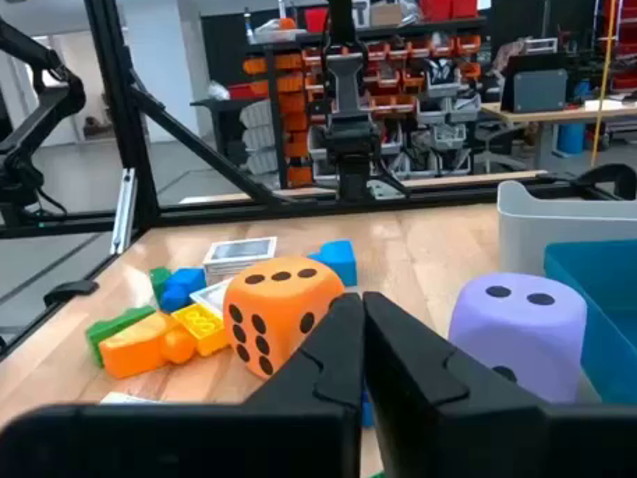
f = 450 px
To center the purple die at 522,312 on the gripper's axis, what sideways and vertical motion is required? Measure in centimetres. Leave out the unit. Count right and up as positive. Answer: 12.1, -9.2
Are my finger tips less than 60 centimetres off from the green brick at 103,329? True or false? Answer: true
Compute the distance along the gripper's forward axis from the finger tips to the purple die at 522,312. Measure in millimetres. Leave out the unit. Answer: 152
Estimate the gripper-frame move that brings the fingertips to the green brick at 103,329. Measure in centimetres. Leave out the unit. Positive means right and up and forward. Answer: -20.3, -17.0, 25.4
